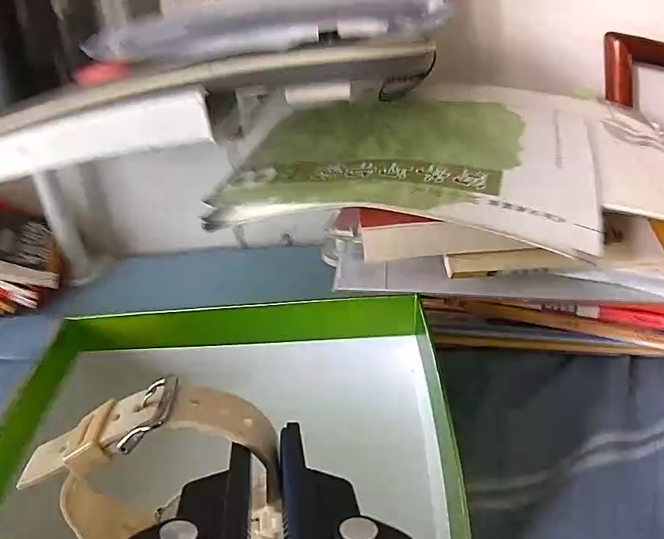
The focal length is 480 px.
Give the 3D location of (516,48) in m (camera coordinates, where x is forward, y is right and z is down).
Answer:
(0.467, 0.213, -0.251)

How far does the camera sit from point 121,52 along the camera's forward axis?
0.28m

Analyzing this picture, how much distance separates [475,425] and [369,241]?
0.473 feet

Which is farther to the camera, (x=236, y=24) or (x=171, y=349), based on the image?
(x=171, y=349)

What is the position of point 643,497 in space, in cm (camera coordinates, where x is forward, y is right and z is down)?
(23.4, 20.9, 13.8)

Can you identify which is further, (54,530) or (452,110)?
(452,110)

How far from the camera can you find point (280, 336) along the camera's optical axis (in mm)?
341

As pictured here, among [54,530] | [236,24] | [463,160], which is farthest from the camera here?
[463,160]

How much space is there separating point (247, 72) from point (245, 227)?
37.5 cm

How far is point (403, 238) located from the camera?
0.992 feet

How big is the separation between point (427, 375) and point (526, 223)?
0.12 metres

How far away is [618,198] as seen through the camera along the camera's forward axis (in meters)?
0.26

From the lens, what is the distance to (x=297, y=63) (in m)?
0.23

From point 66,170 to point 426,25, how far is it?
477 mm

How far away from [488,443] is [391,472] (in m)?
0.07

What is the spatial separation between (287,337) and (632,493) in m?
0.27

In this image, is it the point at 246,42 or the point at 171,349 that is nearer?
the point at 246,42

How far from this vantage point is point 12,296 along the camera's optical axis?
0.47m

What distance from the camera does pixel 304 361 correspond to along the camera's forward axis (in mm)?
342

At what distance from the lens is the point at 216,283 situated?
52.6 cm

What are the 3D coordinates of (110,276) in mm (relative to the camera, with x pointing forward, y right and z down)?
(555, -279, 4)

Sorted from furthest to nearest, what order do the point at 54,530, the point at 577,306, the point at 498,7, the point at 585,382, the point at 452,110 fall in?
the point at 498,7
the point at 452,110
the point at 577,306
the point at 585,382
the point at 54,530

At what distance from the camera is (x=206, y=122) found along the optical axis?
0.24 m
